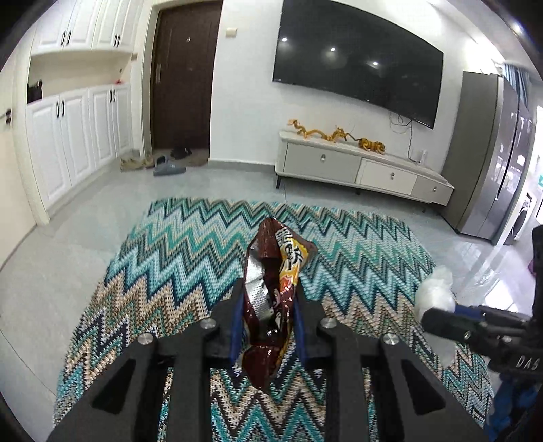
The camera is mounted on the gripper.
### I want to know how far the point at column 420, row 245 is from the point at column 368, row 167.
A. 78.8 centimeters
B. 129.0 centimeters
B.

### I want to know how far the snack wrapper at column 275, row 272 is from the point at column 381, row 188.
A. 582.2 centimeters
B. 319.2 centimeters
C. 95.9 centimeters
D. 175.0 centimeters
D.

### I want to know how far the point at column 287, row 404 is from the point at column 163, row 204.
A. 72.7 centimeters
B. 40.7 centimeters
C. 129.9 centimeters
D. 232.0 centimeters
B.

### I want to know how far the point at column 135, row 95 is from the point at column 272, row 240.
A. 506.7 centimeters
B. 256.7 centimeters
B.

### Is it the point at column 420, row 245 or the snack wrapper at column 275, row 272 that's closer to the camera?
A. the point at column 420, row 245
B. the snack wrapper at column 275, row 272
B.

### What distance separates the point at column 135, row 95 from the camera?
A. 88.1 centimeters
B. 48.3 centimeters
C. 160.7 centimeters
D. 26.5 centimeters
C.

